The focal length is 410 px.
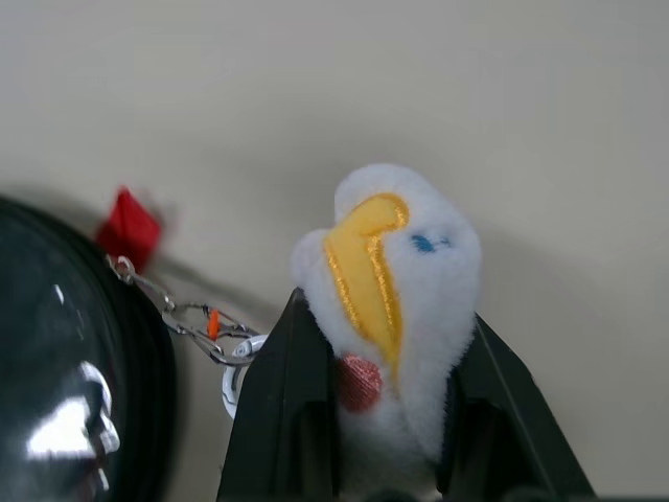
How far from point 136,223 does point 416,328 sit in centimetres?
13.1

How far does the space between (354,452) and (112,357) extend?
94 millimetres

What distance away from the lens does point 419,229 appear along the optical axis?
2.87 inches

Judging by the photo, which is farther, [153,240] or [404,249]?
[153,240]

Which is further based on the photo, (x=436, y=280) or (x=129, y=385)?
(x=129, y=385)

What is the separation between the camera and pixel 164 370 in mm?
138

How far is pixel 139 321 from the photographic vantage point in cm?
13.5

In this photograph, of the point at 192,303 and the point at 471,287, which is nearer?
the point at 471,287

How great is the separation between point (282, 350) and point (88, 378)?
0.094 meters

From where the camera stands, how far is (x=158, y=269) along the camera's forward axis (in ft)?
0.497

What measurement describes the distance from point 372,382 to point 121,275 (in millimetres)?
111

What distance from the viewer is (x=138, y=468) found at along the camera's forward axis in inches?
4.87

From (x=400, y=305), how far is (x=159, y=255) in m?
0.116

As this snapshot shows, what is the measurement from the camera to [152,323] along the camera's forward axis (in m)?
0.140

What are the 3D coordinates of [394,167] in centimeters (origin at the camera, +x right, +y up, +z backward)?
(1.5, 2.0, -9.4)

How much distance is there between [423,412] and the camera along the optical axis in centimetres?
6.3

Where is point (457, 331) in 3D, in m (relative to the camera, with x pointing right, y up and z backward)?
(0.021, -0.013, -0.065)

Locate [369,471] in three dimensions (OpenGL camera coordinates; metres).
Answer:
(0.007, -0.035, -0.066)

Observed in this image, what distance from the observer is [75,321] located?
0.130 m

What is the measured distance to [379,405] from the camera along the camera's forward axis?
64 millimetres
